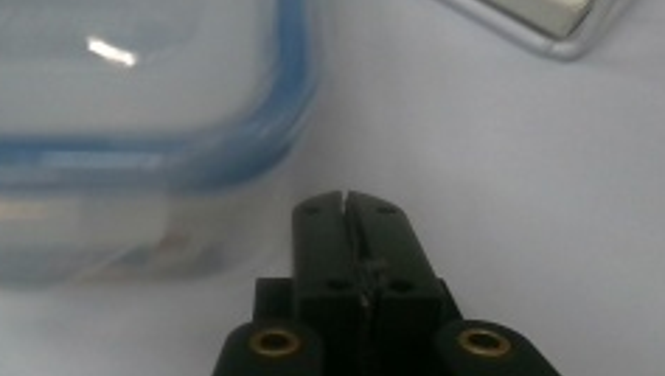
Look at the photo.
The distance between the camera and the spot at [293, 352] comes out to 69 millimetres.
Relative to the camera, the spot at [411, 102] sits at a depth of 155 millimetres.
In this image, the depth of the spot at [649, 105] is roughly 157 millimetres.
Measured point to point, the spot at [293, 352] and the spot at [23, 332] are 73 millimetres apart.
In this photo, of the spot at [585, 91] and the spot at [93, 310], the more distant one is the spot at [585, 91].
The spot at [447, 371] sits 69 millimetres from the camera.
Measured in 3D, the distance from the spot at [585, 91] to the spot at [93, 310] is 128 millimetres.
